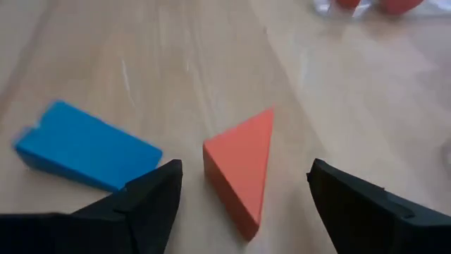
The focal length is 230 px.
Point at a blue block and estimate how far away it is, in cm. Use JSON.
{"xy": [74, 147], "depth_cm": 10.4}
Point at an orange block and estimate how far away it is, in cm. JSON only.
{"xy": [237, 149], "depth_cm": 10.2}
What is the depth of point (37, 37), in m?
0.183
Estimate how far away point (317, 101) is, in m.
0.161
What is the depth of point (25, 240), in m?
0.035
